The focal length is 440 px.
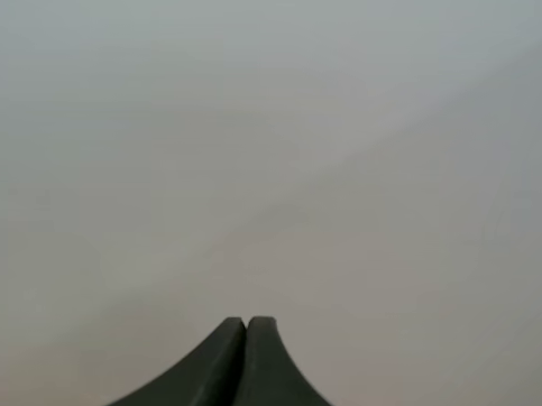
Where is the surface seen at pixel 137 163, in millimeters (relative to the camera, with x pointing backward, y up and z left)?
(-329, 29, 98)

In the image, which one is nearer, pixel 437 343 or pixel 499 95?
pixel 499 95

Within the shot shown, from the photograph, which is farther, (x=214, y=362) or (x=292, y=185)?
(x=292, y=185)

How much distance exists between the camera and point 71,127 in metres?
0.322

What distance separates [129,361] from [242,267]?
0.578 feet

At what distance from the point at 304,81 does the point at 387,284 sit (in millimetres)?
178

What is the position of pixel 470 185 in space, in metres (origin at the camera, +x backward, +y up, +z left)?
(-0.303, 0.012, -0.143)

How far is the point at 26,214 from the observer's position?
36.5 cm

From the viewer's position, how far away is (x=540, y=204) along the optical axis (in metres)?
0.303

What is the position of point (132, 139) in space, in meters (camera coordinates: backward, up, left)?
(-0.320, 0.045, 0.099)

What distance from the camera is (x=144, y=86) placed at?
0.984 feet

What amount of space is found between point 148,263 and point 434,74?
0.267m

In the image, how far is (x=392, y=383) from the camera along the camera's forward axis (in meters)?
0.409

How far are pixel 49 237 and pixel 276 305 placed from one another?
7.87 inches

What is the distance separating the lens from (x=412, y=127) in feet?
0.948

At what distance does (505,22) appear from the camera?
9.93 inches

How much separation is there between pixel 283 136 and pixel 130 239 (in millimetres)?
157

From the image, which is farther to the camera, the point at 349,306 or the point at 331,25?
the point at 349,306

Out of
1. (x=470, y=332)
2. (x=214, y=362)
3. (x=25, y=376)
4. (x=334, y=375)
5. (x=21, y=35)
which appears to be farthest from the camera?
(x=25, y=376)

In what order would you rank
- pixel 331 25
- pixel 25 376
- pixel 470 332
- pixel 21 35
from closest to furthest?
1. pixel 331 25
2. pixel 21 35
3. pixel 470 332
4. pixel 25 376

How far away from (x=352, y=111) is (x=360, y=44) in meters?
0.043

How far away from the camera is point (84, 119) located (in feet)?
1.041

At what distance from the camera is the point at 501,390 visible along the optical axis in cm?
39.8
